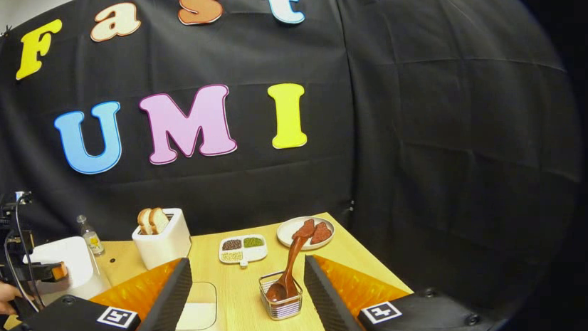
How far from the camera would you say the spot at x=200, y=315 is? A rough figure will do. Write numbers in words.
Forty-one centimetres
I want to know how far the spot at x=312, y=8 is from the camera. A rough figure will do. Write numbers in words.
Ninety-four centimetres
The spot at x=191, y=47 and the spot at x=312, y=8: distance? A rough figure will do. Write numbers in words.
Sixty-eight centimetres
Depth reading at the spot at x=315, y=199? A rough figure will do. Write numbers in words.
One hundred eleven centimetres
